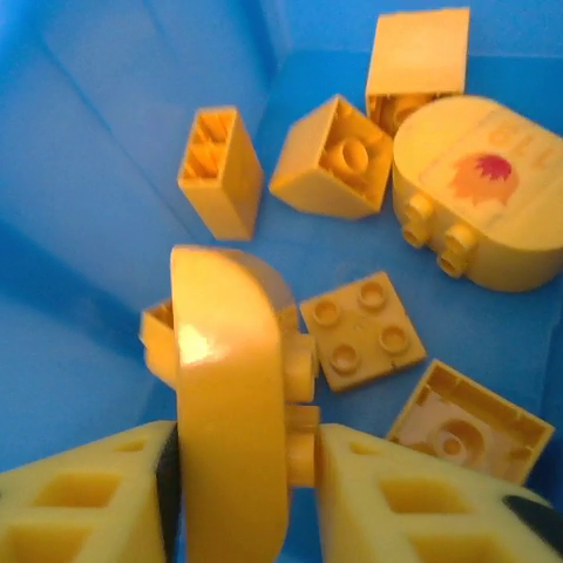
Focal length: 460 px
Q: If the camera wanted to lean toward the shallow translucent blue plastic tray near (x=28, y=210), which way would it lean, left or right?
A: Left
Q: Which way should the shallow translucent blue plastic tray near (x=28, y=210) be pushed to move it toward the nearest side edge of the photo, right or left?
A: Left
